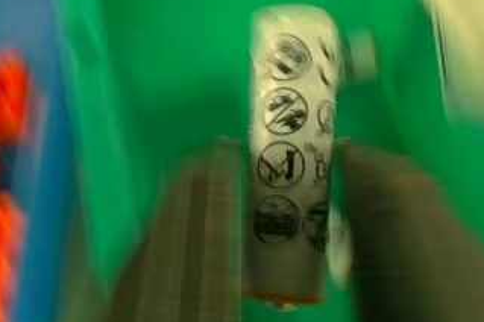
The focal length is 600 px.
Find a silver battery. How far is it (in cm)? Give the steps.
Location: (293, 37)
Edge pixels: (251, 154), (330, 156)
Size in the image = √((330 − 251)² + (156 − 154)²) = 79 px
True size ≈ 1.3 cm
Depth = focal length × true size ÷ size in the image = 600 × 1.3 ÷ 79 = 9.9 cm
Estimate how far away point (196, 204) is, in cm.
7.7
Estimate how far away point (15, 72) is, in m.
0.230
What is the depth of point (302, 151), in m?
0.100
